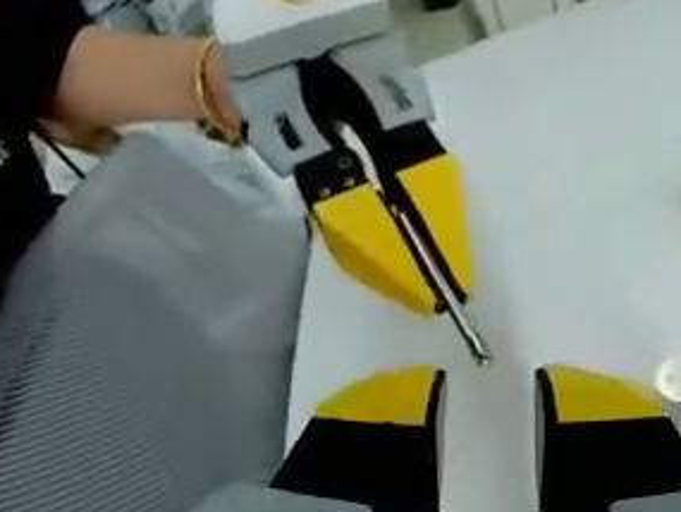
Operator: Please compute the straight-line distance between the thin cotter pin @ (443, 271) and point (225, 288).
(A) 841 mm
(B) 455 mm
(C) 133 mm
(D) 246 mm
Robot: (D)
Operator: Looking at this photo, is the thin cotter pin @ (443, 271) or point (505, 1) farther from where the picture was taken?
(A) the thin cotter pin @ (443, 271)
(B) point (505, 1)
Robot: (B)
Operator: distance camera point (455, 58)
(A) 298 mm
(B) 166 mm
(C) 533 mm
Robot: (C)
